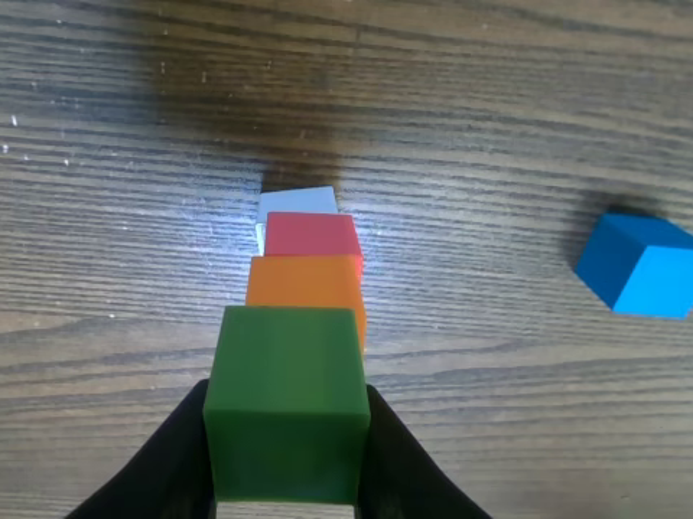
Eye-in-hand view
> To be centred horizontally in the shot, must the blue cube seen at (647, 263) move to the right or to the left?
left
> If the gripper has to get closer to the green cube seen at (286, 389), which way should it move vertically in the image, down or up?
up
> With respect to the red cube seen at (311, 232), is the blue cube seen at (647, 263) on the right or the left as seen in the photo?
right
> In this wrist-camera shot, is the blue cube seen at (647, 263) to the right or the left of the orange cube seen at (308, 281)?
right
> Relative to where the blue cube seen at (647, 263) is, is the green cube seen at (286, 389) farther from the lens or closer to it?
closer
> Suppose the green cube seen at (286, 389) doesn't move. Would the red cube seen at (311, 232) have to travel farther from the camera or closer to the camera to reach it?
closer
